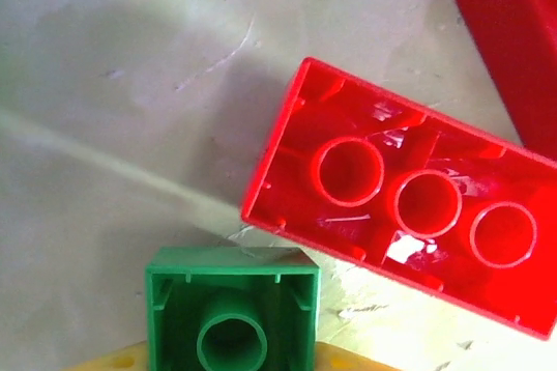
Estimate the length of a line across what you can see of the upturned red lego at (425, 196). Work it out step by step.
Physical size: about 3.2 cm
Opposite edges: (392, 278), (456, 121)
Apparent size = sqrt((456 - 392)^2 + (278 - 121)^2) = 170 px
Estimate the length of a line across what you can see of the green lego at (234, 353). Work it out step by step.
Physical size: about 3.0 cm
Opposite edges: (148, 353), (314, 353)
Apparent size = 314 - 148 = 166 px
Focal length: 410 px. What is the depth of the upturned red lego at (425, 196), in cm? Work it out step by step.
Depth = focal length * physical size / apparent size = 410 * 3.2 / 170 = 7.7 cm
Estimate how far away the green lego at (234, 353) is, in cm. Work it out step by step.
Depth = focal length * physical size / apparent size = 410 * 3.0 / 166 = 7.4 cm
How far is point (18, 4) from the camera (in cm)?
9.3
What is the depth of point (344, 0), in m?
0.093
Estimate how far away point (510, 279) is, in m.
0.082
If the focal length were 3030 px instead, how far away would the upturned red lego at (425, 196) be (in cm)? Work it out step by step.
Depth = focal length * physical size / apparent size = 3030 * 3.2 / 170 = 57.0 cm
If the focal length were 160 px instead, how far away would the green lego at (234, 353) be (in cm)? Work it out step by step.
Depth = focal length * physical size / apparent size = 160 * 3.0 / 166 = 2.9 cm
